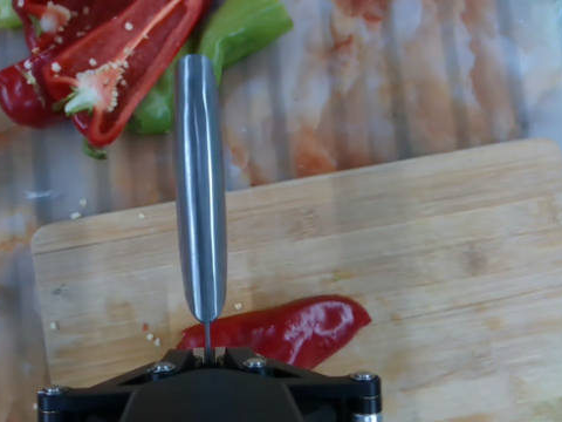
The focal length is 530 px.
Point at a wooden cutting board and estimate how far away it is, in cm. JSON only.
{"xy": [437, 236], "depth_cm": 32.9}
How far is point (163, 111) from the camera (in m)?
0.330
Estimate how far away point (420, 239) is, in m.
0.329
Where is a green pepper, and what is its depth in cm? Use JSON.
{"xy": [249, 22], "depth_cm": 32.9}
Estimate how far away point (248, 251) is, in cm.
32.8
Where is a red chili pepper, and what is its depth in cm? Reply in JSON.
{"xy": [111, 65], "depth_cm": 30.9}
